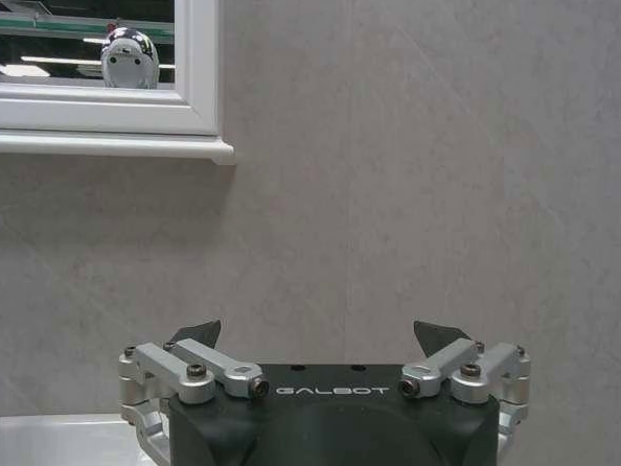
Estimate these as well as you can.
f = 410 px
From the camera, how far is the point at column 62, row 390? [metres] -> about 0.577 m
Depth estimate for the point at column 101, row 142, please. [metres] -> about 0.442 m
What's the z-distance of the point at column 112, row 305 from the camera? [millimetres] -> about 572 mm
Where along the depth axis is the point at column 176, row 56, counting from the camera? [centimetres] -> about 45.2 cm
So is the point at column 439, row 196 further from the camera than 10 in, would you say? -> yes
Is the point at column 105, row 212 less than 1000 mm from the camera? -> yes
